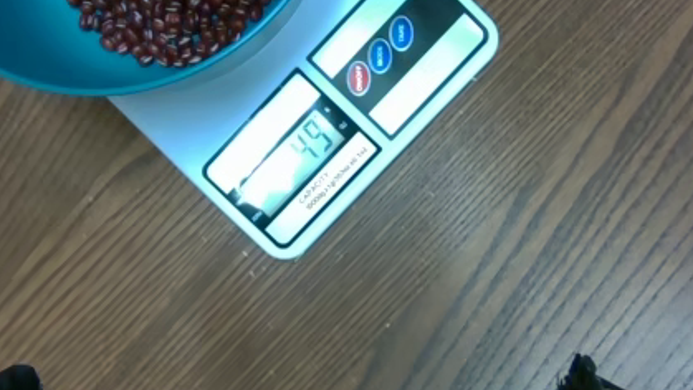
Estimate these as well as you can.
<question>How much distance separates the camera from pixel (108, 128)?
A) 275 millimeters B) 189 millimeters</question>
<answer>A)</answer>
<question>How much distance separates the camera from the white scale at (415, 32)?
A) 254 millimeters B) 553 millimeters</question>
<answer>A)</answer>
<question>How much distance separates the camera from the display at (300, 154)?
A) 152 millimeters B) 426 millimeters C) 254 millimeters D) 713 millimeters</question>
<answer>C)</answer>
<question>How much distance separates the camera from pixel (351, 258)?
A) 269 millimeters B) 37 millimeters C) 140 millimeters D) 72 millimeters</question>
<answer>A)</answer>
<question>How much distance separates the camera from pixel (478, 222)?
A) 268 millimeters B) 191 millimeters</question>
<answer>A)</answer>
